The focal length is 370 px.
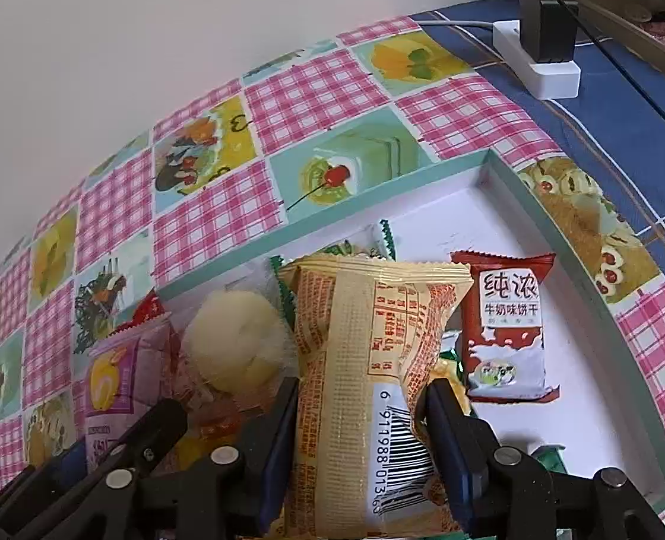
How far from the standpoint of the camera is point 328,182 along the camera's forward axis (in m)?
0.27

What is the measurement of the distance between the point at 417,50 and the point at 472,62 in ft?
0.21

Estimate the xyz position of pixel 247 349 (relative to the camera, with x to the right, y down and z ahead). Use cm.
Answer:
(-4.5, 4.1, 18.5)

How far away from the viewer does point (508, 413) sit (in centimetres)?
15.9

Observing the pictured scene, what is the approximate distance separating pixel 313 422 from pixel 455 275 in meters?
0.07

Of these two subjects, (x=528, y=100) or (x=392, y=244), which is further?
(x=528, y=100)

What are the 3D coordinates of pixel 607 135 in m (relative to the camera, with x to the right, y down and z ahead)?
(0.219, -0.114, 0.219)

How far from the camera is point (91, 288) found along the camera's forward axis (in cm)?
31.3

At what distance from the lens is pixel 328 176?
27.6 centimetres

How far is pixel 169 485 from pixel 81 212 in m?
0.43

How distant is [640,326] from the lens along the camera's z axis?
151 millimetres

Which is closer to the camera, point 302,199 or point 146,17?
point 302,199

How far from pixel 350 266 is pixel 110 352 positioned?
0.12 metres

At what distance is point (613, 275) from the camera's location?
0.559 feet

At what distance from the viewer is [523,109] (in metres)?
0.26

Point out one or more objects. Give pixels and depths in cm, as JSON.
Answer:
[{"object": "pale round bun", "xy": [233, 347], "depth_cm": 18.5}, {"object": "red milk-biscuit packet", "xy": [509, 329], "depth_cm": 15.6}, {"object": "yellow-orange snack packet", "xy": [367, 377], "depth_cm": 8.7}, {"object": "white power strip", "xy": [555, 81], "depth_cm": 24.0}]

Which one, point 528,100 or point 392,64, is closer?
point 528,100

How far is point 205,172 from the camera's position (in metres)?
0.33
